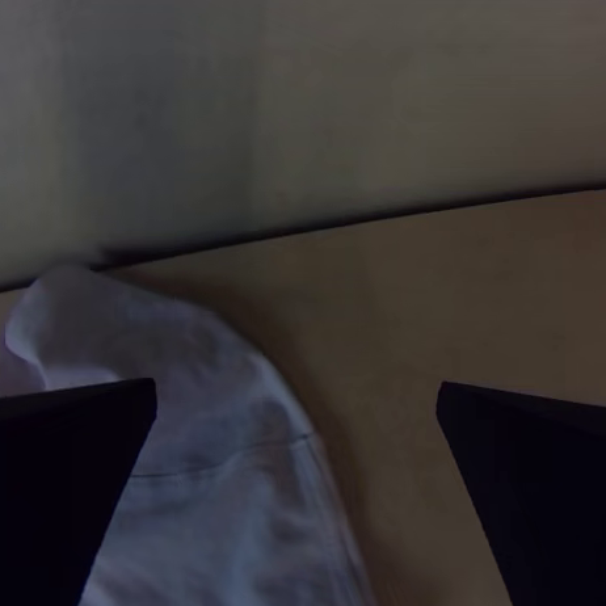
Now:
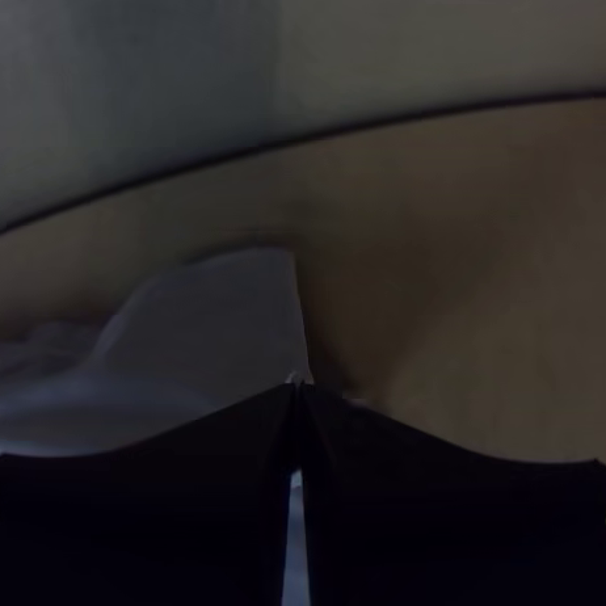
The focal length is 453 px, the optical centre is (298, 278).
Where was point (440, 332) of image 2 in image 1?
[399, 411]
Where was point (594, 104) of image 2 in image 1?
[551, 198]
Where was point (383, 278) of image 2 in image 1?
[347, 362]
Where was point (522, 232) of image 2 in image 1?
[479, 319]
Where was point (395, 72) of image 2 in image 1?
[365, 171]
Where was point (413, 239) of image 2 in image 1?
[376, 326]
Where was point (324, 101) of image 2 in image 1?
[298, 196]
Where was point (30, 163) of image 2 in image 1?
[20, 229]
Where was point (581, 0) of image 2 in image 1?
[538, 100]
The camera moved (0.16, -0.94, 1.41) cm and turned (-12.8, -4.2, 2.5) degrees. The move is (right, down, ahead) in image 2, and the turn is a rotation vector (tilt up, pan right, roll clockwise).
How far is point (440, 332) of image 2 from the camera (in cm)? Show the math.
Same point in image 1: (399, 411)
Lens distortion: too large to triangulate
Estimated depth: about 19.4 cm
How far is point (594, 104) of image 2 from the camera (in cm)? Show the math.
Same point in image 1: (551, 198)
Lens distortion: too large to triangulate
Estimated depth: about 20.9 cm
